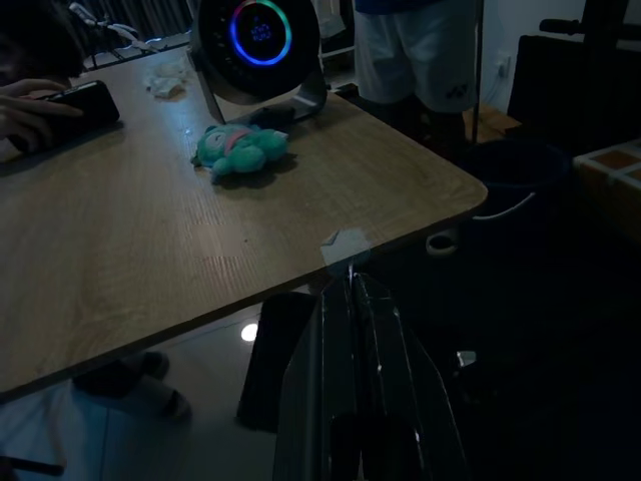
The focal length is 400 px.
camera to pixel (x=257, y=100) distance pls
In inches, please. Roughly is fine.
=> The depth of pixel (x=257, y=100) is 19 in.
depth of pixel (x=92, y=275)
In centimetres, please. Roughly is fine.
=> In camera coordinates, pixel (x=92, y=275) has a depth of 34 cm.
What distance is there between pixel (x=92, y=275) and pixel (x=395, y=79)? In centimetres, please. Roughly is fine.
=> The Euclidean distance from pixel (x=92, y=275) to pixel (x=395, y=79) measures 94 cm.
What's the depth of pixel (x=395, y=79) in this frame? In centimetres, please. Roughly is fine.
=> Looking through the camera, pixel (x=395, y=79) is about 106 cm away.
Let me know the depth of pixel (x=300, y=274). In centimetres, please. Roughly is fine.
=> The depth of pixel (x=300, y=274) is 29 cm.
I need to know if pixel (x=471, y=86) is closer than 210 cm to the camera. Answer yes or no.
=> Yes.
